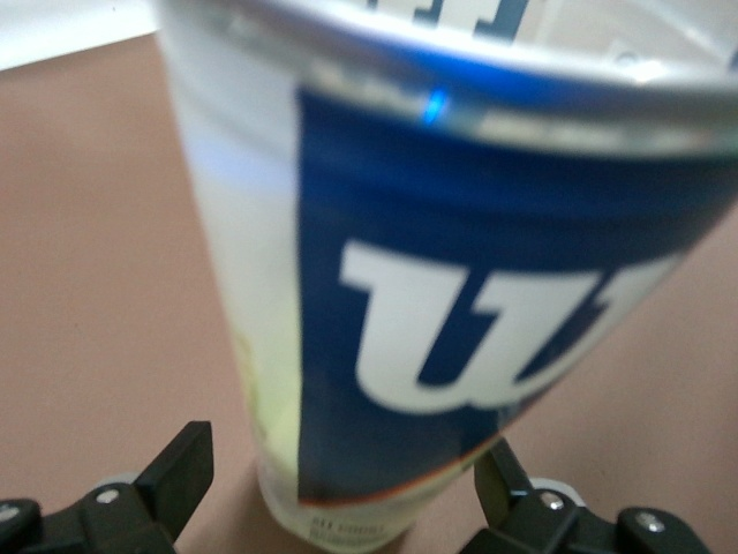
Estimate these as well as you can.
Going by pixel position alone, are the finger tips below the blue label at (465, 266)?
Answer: yes
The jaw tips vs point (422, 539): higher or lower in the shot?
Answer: higher
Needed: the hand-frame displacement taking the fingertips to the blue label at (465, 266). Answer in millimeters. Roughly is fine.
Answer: right 27 millimetres, up 72 millimetres, back 77 millimetres
